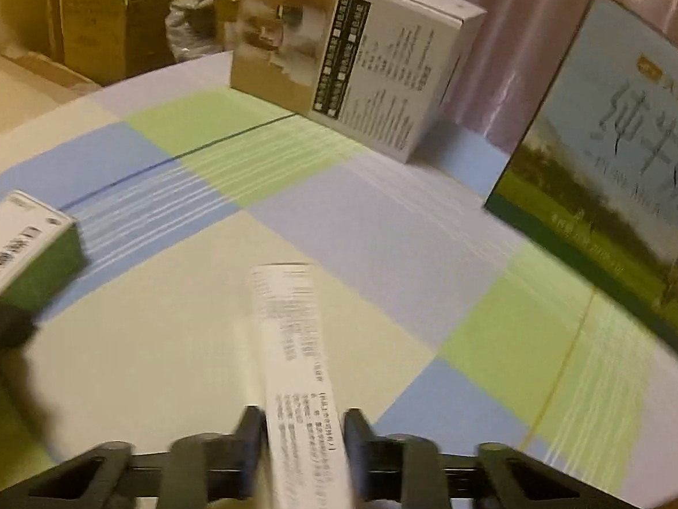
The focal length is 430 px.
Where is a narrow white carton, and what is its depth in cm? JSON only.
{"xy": [299, 355], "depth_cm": 13.9}
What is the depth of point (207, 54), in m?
0.77
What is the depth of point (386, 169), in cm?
31.5
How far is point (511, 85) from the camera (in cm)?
96.9
